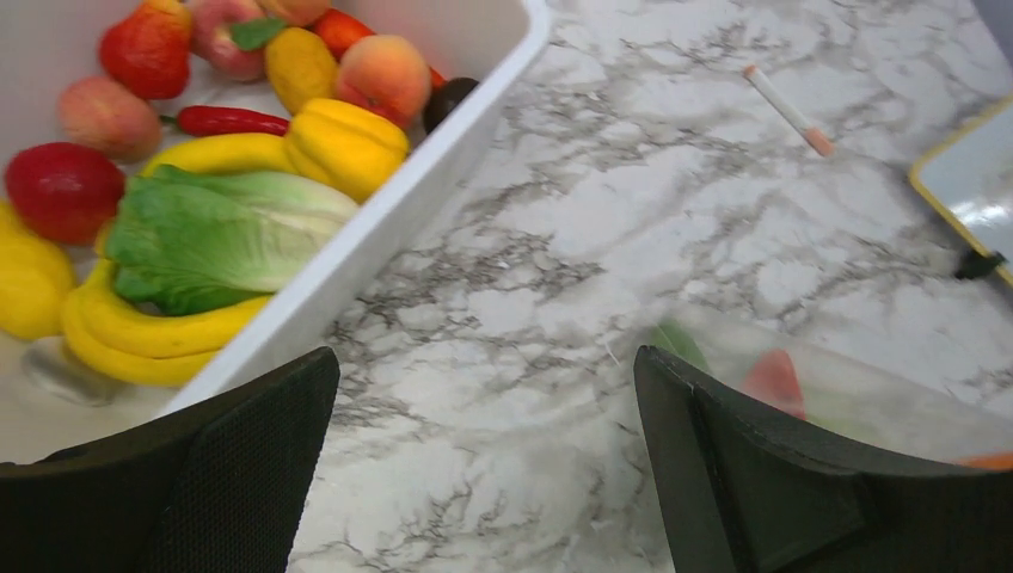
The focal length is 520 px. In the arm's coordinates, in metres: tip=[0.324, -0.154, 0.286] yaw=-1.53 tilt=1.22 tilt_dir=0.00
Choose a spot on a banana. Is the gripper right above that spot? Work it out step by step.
Banana: pixel (135, 333)
Spot straight below the gripper: (461, 431)
Error right in the image ≈ -0.212 m
Error up in the image ≈ 0.055 m
Image right, in the arm's axes = (cos(yaw), sin(yaw)) = (cos(-1.53), sin(-1.53)) = (0.041, -0.999)
Image up, in the arm's axes = (-sin(yaw), cos(yaw)) = (0.999, 0.041)
Move = error right × image right + error up × image up = -0.212 × (0.041, -0.999) + 0.055 × (0.999, 0.041) = (0.046, 0.214) m
Target = tip + move = (0.324, -0.154) + (0.046, 0.214) = (0.370, 0.060) m
Length of the move = √(0.046² + 0.214²) = 0.219 m
Lined up (within 0.02 m)? 0.219 ≥ 0.02, so no
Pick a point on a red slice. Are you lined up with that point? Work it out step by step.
Red slice: pixel (772, 379)
Spot straight below the gripper: (461, 431)
Error right in the image ≈ 0.264 m
Error up in the image ≈ 0.042 m
Image right, in the arm's axes = (cos(yaw), sin(yaw)) = (cos(-1.53), sin(-1.53)) = (0.041, -0.999)
Image up, in the arm's axes = (-sin(yaw), cos(yaw)) = (0.999, 0.041)
Move = error right × image right + error up × image up = 0.264 × (0.041, -0.999) + 0.042 × (0.999, 0.041) = (0.053, -0.262) m
Target = tip + move = (0.324, -0.154) + (0.053, -0.262) = (0.377, -0.416) m
Length of the move = √(0.053² + (-0.262)²) = 0.267 m
Lined up (within 0.02 m)? 0.267 ≥ 0.02, so no
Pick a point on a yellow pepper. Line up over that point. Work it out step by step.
Yellow pepper: pixel (347, 146)
Spot straight below the gripper: (461, 431)
Error right in the image ≈ -0.091 m
Error up in the image ≈ 0.199 m
Image right, in the arm's axes = (cos(yaw), sin(yaw)) = (cos(-1.53), sin(-1.53)) = (0.041, -0.999)
Image up, in the arm's axes = (-sin(yaw), cos(yaw)) = (0.999, 0.041)
Move = error right × image right + error up × image up = -0.091 × (0.041, -0.999) + 0.199 × (0.999, 0.041) = (0.195, 0.099) m
Target = tip + move = (0.324, -0.154) + (0.195, 0.099) = (0.519, -0.055) m
Length of the move = √(0.195² + 0.099²) = 0.219 m
Lined up before the move (within 0.02 m)? 0.219 ≥ 0.02, so no
